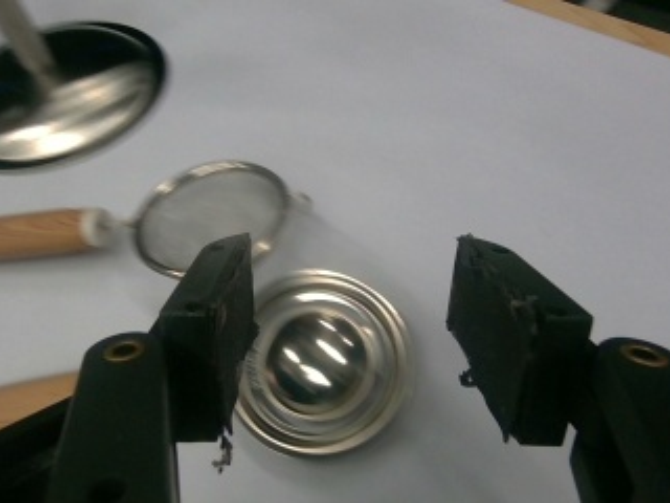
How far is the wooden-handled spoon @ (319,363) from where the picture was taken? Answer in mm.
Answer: It's roughly 176 mm from the lens.
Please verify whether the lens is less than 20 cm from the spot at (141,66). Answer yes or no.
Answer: No
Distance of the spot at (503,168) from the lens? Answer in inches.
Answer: Estimated at 9.7 in.
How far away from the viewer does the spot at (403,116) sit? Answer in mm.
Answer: 269 mm.
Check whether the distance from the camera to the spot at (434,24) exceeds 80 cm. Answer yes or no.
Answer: No
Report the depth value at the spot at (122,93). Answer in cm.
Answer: Approximately 27.4 cm.
